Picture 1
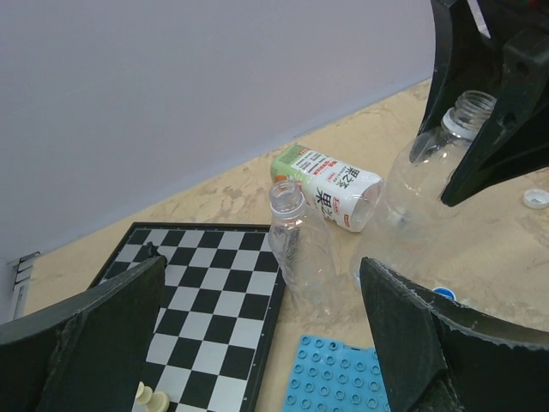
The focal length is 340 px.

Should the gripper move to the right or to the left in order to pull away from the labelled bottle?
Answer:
left
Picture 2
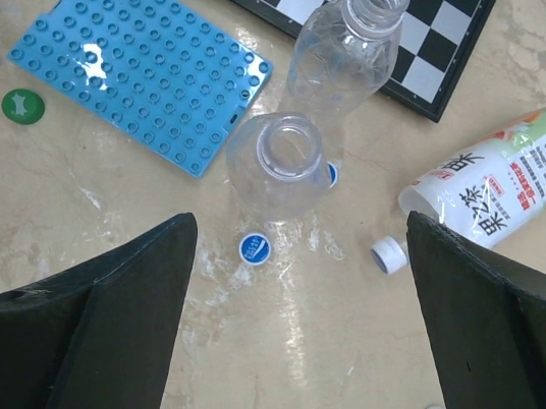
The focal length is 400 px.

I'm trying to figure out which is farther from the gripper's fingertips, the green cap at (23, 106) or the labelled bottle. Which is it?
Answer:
green cap
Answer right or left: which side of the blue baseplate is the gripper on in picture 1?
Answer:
left
